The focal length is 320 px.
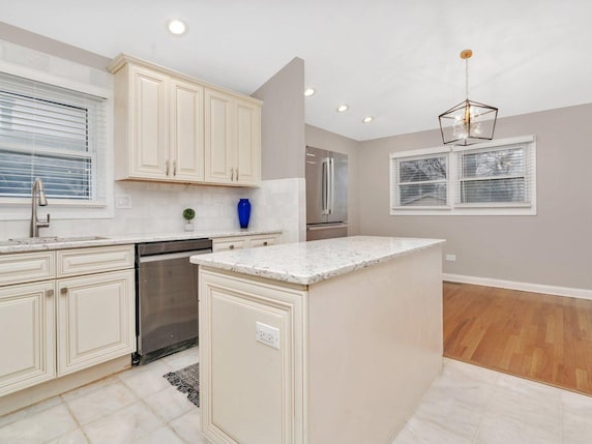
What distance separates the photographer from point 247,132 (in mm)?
3379

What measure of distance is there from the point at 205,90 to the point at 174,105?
377 mm

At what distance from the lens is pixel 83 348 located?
199 centimetres

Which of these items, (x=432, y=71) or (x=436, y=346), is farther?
(x=432, y=71)

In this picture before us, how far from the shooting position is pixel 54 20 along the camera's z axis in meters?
2.22

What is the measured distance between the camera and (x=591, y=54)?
124 inches

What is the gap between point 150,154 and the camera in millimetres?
2595

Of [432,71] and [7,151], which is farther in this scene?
[432,71]

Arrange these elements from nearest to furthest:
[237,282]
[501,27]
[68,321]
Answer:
[237,282] → [68,321] → [501,27]

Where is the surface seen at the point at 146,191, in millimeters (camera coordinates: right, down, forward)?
(-1375, -275, 2884)

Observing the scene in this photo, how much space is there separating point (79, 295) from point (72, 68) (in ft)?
5.76

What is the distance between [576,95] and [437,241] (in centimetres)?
330

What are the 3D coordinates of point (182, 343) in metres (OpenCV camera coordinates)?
(-0.92, 0.98, 2.54)

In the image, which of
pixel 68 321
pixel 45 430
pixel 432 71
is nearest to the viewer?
pixel 45 430

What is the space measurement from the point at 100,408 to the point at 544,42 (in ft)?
14.9

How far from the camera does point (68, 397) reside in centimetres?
191

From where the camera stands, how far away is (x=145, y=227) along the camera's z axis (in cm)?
288

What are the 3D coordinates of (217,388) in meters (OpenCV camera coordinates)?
(-0.35, 0.74, 1.40)

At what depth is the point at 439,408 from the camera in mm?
1869

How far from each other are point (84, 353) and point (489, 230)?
4.85m

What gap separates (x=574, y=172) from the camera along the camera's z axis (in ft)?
13.0

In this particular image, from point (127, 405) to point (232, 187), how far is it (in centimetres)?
231

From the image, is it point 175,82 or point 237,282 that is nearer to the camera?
point 237,282
